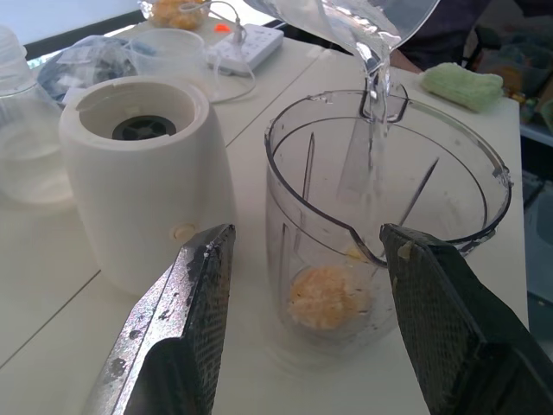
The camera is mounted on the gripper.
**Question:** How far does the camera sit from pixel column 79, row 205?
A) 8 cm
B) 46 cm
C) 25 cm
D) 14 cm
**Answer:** C) 25 cm

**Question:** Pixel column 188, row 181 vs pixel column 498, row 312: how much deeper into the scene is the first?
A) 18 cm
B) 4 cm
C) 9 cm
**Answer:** A) 18 cm

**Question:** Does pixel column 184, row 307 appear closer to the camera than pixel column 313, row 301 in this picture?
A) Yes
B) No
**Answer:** A) Yes

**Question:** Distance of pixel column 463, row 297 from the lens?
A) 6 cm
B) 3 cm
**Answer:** A) 6 cm

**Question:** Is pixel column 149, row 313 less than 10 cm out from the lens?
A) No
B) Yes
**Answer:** B) Yes

